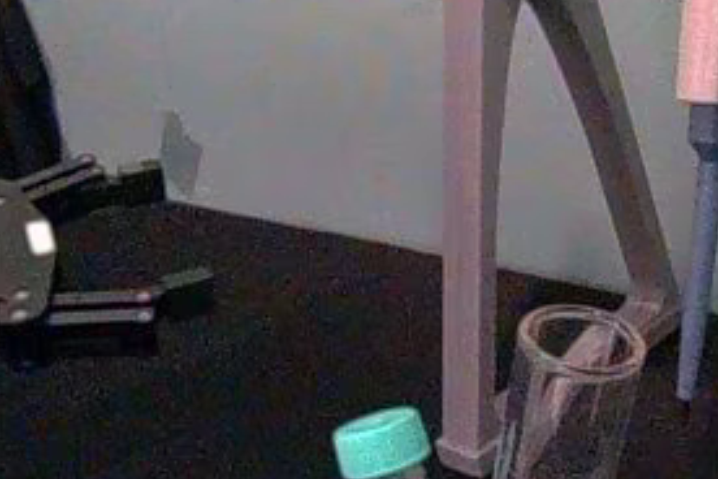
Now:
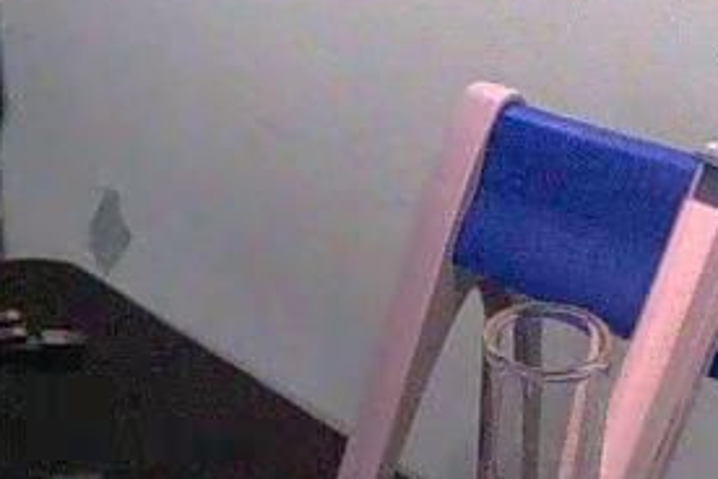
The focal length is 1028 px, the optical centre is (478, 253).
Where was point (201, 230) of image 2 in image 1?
[261, 111]
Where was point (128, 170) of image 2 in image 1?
[177, 81]
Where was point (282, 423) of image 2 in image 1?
[388, 262]
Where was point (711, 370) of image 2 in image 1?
out of view
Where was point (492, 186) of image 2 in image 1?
out of view
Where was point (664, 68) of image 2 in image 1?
out of view
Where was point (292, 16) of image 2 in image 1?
out of view
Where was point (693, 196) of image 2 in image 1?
out of view
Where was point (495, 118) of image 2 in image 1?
out of view
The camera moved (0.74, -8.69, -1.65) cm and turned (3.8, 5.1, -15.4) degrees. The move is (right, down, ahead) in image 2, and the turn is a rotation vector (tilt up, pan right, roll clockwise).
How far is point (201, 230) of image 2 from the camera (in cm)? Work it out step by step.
Same point in image 1: (261, 111)
Lens distortion: small
Corrected for the turn = (261, 111) rotated by (-3.8, -5.1, 15.4) degrees = (204, 112)
Disparity in y = 112 - 230 = -118 px
Pixels from centre = 112 - 253 = -141 px
Depth = (focal length * move down - pixels from centre * move ahead) / disparity = (1028 * (-8.69) - (-141) * (-1.65)) / (-118) = (-8933.32 - 232.65) / (-118) = -9165.97 / (-118) = 77.7 cm
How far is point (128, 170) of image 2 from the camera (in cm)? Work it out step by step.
Same point in image 1: (177, 81)
Lens distortion: small
Corrected for the turn = (177, 81) rotated by (-3.8, -5.1, 15.4) degrees = (129, 59)
Disparity in y = 59 - 170 = -111 px
Pixels from centre = 59 - 253 = -194 px
Depth = (focal length * move down - pixels from centre * move ahead) / disparity = (1028 * (-8.69) - (-194) * (-1.65)) / (-111) = (-8933.32 - 320.1) / (-111) = -9253.42 / (-111) = 83.4 cm
